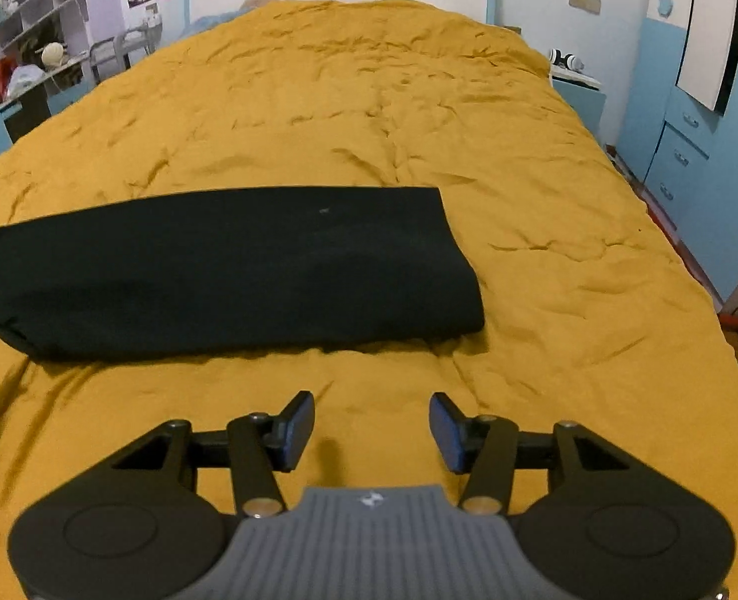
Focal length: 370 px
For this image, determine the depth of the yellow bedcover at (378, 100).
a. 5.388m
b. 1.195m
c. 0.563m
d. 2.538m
c.
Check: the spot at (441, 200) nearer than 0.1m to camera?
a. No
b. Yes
a.
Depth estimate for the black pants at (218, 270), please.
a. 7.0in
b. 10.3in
b.
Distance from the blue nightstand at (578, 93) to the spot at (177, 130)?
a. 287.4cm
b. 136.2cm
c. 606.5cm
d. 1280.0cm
b.
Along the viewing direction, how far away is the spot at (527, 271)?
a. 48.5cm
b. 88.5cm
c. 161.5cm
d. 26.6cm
d.
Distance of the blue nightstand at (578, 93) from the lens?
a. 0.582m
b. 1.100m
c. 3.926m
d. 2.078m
b.
